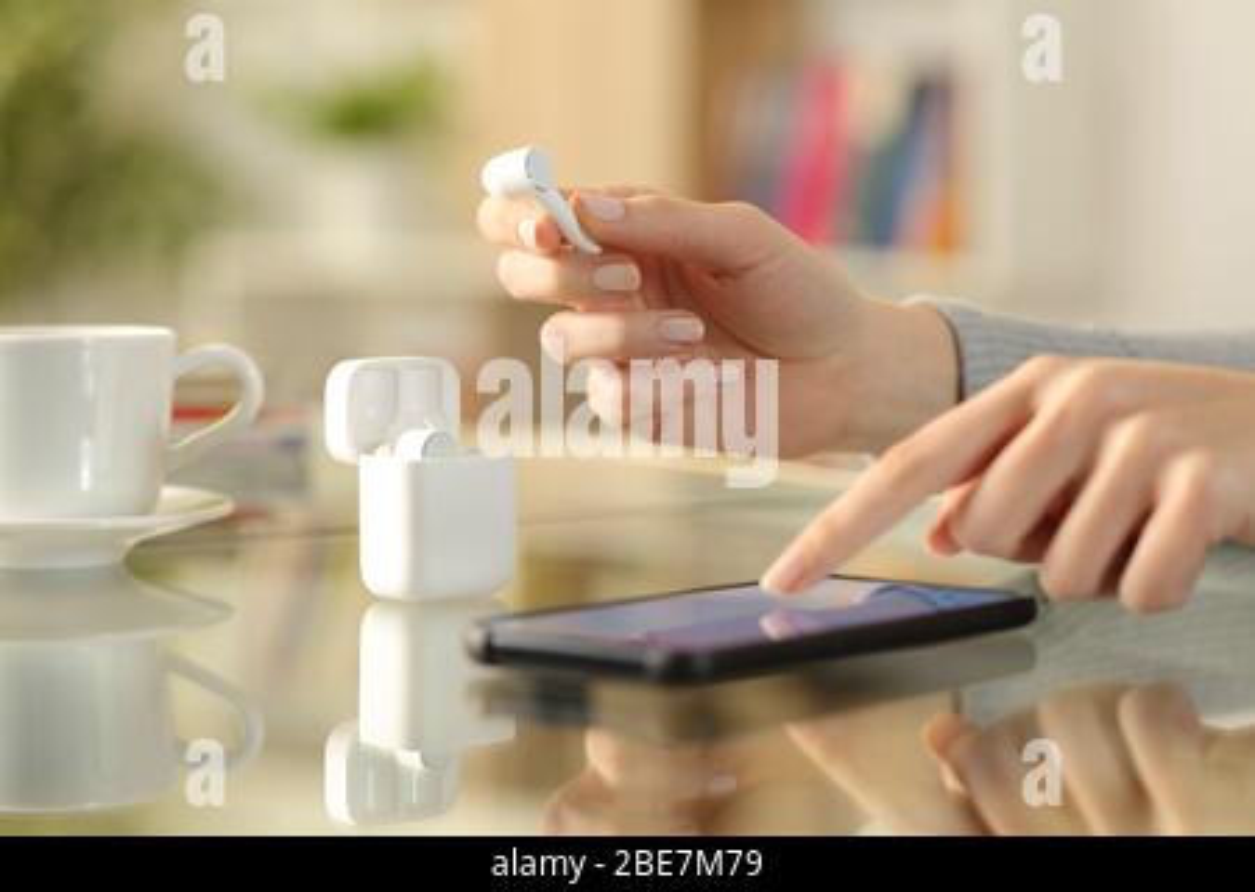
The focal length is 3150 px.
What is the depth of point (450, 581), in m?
0.86
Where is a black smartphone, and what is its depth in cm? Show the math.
Position in the image: (743, 628)
Edges: (469, 645), (1033, 606)
Apparent size = √((1033 - 469)² + (645 - 606)²) = 565 px
True size ≈ 13.4 cm
Distance from the camera = focal length × true size / apparent size = 3150 × 13.4 / 565 = 74.7 cm
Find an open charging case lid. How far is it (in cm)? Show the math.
Position in the image: (386, 402)
Edges: (324, 422), (455, 383)
Apparent size = √((455 - 324)² + (422 - 383)²) = 137 px
True size ≈ 4.0 cm
Distance from the camera = focal length × true size / apparent size = 3150 × 4.0 / 137 = 92.0 cm
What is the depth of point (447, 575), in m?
0.86
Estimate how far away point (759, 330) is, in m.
1.09
